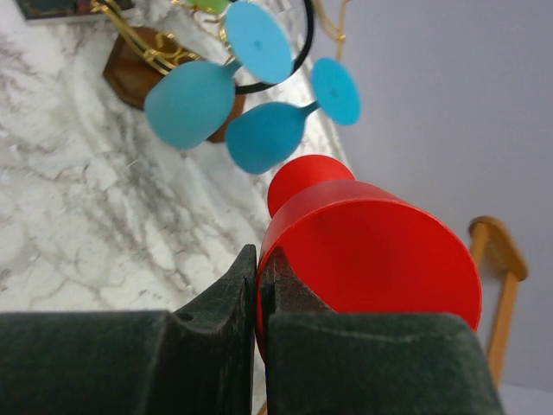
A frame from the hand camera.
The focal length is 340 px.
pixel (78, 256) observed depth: 0.42 m
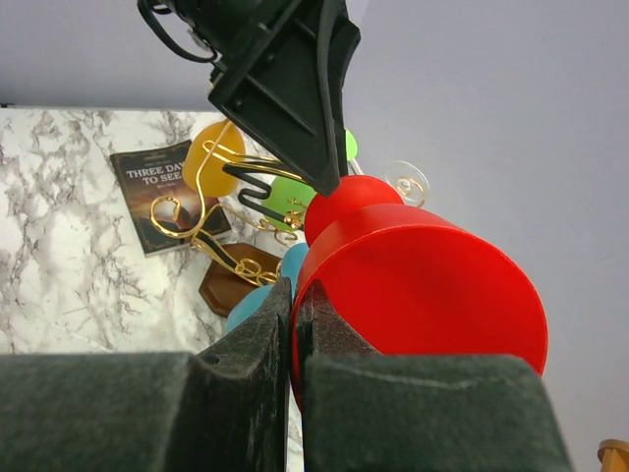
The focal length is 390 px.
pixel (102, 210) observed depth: 0.62 m
